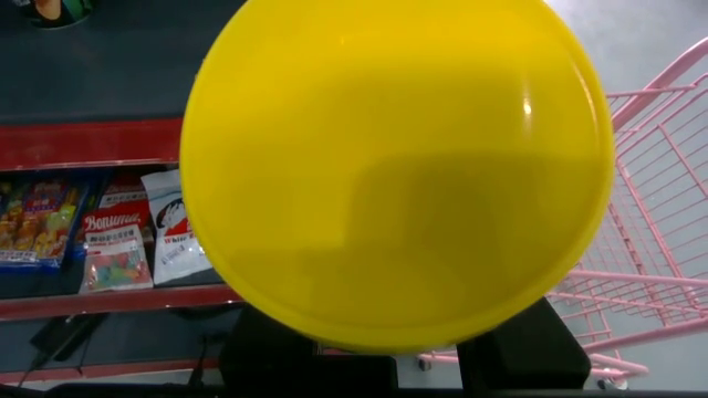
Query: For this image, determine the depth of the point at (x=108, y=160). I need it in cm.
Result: around 32.2cm
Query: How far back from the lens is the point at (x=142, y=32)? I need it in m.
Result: around 0.393m
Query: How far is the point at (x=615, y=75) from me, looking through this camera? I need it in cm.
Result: around 188.0cm
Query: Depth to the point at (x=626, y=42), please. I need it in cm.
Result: around 202.5cm
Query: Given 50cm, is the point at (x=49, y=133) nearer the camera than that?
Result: yes
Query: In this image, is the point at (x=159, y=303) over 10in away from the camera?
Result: yes
